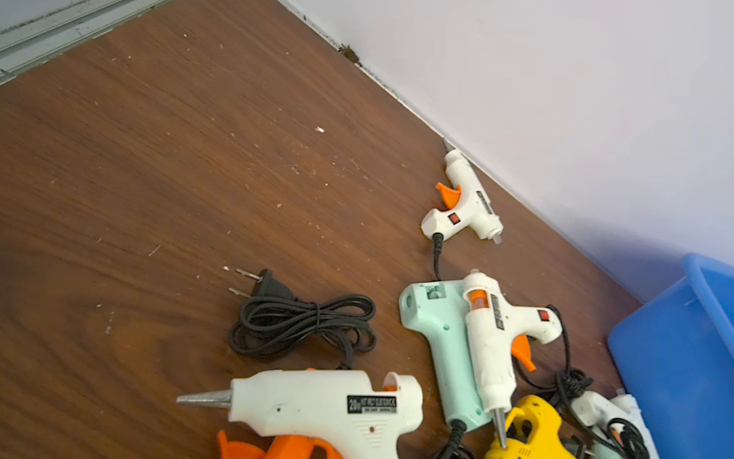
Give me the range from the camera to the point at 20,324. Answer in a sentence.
From where the picture was taken, the point at 20,324 is about 8.2 in away.
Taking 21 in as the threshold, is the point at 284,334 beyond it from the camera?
no
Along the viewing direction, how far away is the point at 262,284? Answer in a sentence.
The point at 262,284 lies at roughly 10.3 in from the camera.
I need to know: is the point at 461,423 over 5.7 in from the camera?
yes
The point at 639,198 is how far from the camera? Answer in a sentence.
From where the picture was taken, the point at 639,198 is about 20.2 in away.
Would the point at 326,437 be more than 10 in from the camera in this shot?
no
